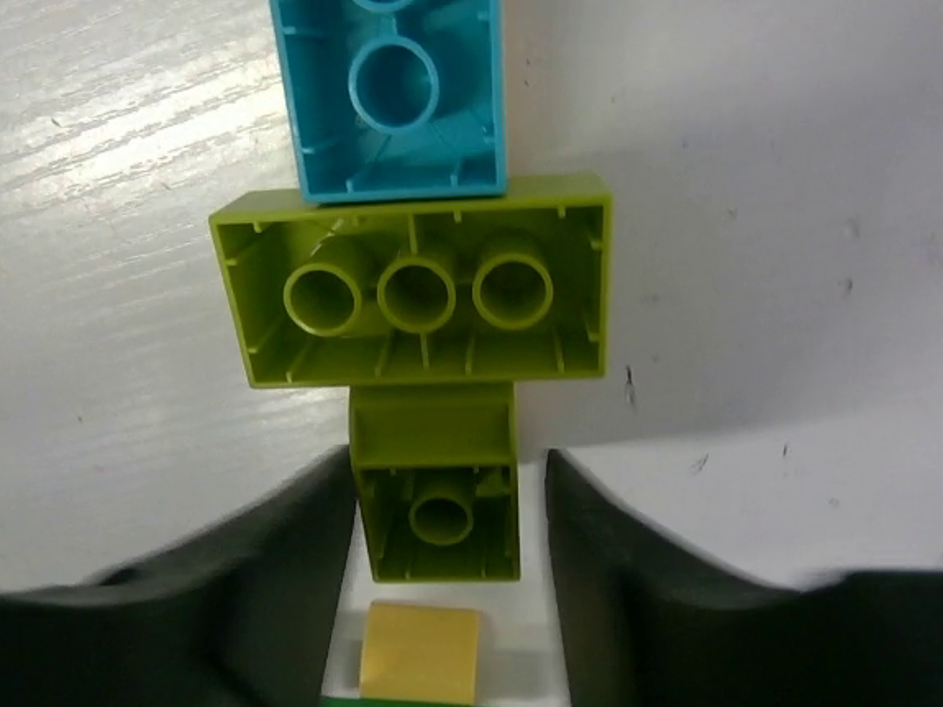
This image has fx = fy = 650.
Judging sizes from this photo as if everything were the same distance away, would you underestimate or overestimate the size of the wide lime brick seen at [410, 287] relative to the yellow brick seen at [419, 652]?
A) underestimate
B) overestimate
B) overestimate
If a flash went off at the camera, which object would its light reach last, the yellow brick seen at [419, 652] or the wide lime brick seen at [410, 287]?
A) the wide lime brick
B) the yellow brick
B) the yellow brick
